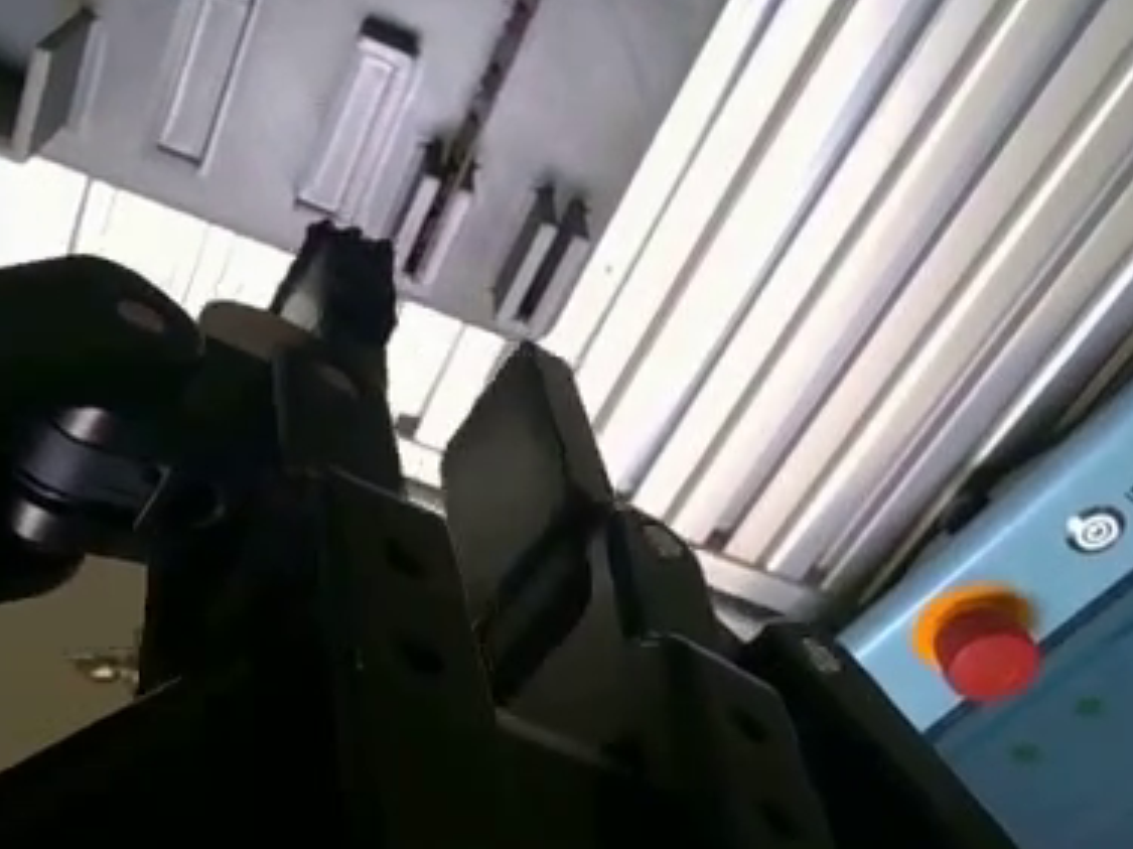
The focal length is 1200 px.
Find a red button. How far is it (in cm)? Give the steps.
Position in the image: (986, 648)
Edges: (942, 664), (1036, 641)
Apparent size = √((1036 - 942)² + (664 - 641)²) = 97 px
Actual size ≈ 2.8 cm
Depth = focal length · actual size / apparent size = 1200 · 2.8 / 97 = 34.6 cm
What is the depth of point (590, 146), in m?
0.344
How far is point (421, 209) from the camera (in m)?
0.336
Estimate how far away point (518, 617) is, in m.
0.121
